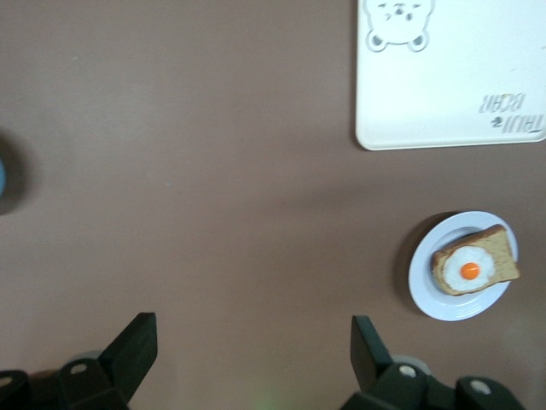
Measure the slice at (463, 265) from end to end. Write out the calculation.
Real size ≈ 14.1 cm
Endpoints: (433, 275), (510, 250)
Apparent size = sqrt((510 - 433)^2 + (275 - 250)^2) = 81 px
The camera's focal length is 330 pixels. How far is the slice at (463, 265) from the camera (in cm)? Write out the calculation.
Distance = focal length * real size / apparent size = 330 * 14.1 / 81 = 57.4 cm
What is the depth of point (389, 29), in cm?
51.7
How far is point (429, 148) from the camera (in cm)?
57.8
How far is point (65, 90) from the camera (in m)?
0.474
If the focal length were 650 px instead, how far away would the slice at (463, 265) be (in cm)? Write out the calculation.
Distance = focal length * real size / apparent size = 650 * 14.1 / 81 = 113.1 cm
